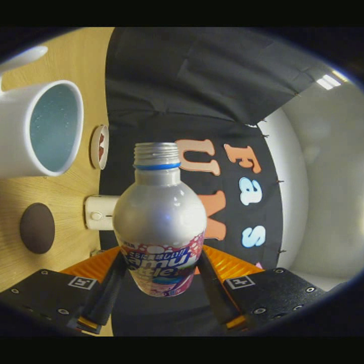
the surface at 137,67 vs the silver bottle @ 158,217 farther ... The surface at 137,67.
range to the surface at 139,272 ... 10.6 centimetres.
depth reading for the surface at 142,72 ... 65.0 centimetres.
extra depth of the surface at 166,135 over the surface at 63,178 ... 65.6 centimetres.
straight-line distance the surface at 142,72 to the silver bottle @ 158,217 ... 88.7 centimetres.
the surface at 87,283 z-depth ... 6.3 centimetres.
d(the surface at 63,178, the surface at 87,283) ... 31.9 centimetres.
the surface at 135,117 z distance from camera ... 91.4 centimetres.
